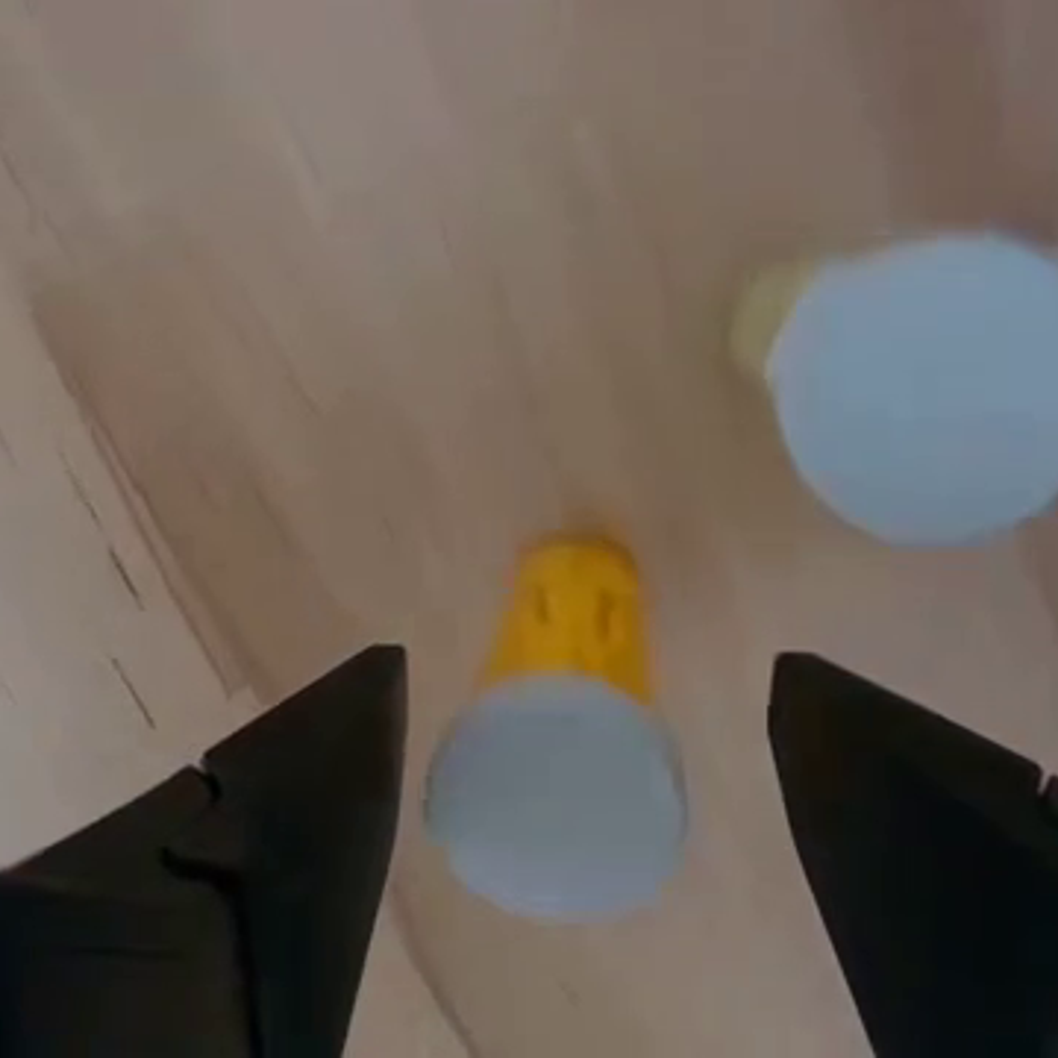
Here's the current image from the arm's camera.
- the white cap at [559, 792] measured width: 25 mm
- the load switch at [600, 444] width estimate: No load switch visible
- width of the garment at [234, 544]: Can't see any garment
